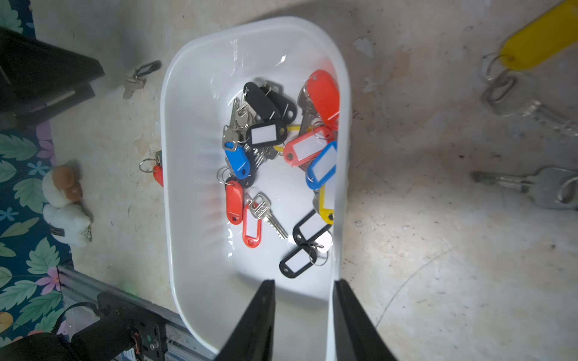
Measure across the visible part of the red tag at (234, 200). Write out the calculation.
Actual size ≈ 4.8 cm
Edges: (234, 181), (235, 224)
Apparent size = √((235 - 234)² + (224 - 181)²) = 43 px
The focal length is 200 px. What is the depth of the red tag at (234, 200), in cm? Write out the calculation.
Distance = focal length · actual size / apparent size = 200 · 4.8 / 43 = 22.3 cm
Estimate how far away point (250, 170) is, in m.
0.208
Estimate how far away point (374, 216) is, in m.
0.171
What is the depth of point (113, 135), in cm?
32.5
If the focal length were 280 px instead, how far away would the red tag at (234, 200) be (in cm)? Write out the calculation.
Distance = focal length · actual size / apparent size = 280 · 4.8 / 43 = 31.3 cm
